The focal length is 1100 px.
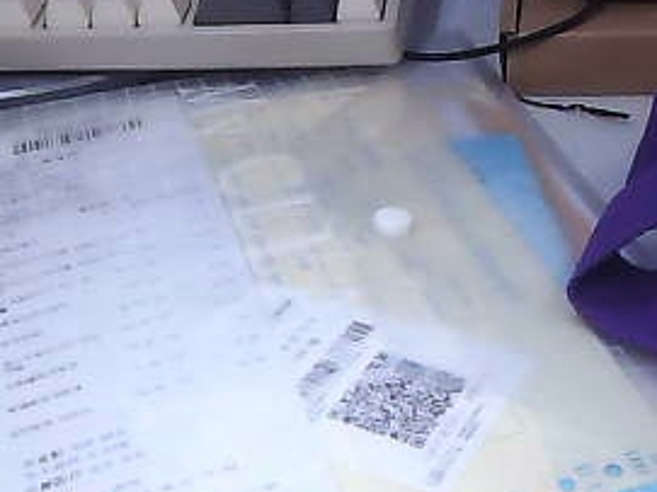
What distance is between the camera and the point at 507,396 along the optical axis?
28.6 centimetres

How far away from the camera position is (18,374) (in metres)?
0.32

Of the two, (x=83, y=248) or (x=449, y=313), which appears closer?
(x=449, y=313)

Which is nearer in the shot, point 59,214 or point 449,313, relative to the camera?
point 449,313

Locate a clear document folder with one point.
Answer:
[352, 459]

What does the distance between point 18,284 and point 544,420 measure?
6.91 inches

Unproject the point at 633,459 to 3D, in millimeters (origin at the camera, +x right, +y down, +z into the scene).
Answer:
(75, 53, 264)

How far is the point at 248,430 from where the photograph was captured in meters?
0.29

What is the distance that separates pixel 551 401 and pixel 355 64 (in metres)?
0.21

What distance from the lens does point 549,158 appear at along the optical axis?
0.40 metres

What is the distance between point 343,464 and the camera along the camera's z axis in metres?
0.27

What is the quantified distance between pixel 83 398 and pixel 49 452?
20 mm

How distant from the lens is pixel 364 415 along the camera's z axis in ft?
0.94

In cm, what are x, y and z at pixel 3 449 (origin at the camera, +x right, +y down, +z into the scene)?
(-8.4, 5.3, 29.5)

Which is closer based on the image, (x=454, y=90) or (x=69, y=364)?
(x=69, y=364)

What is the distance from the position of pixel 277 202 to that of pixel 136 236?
0.05m

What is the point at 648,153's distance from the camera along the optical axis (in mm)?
366

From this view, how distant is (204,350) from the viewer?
315 millimetres
